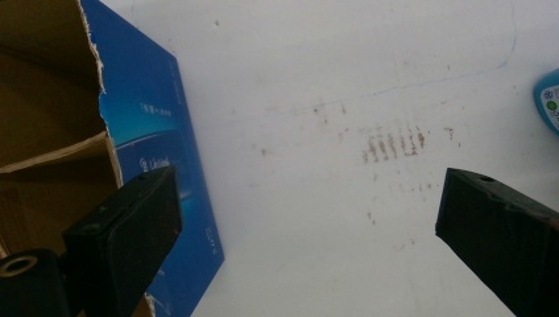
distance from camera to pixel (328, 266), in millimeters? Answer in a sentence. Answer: Pixel (328, 266) lies at roughly 344 millimeters from the camera.
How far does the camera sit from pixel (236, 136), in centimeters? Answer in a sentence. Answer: Pixel (236, 136) sits 33.6 centimeters from the camera.
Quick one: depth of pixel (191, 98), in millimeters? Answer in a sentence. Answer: Seen from the camera, pixel (191, 98) lies at a depth of 334 millimeters.
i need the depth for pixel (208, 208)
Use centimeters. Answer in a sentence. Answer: From the lens, pixel (208, 208) is about 33.4 centimeters away.
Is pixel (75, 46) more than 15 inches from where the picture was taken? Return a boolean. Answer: false
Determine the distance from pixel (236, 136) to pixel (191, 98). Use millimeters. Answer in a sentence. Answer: The direct distance between pixel (236, 136) and pixel (191, 98) works out to 69 millimeters.
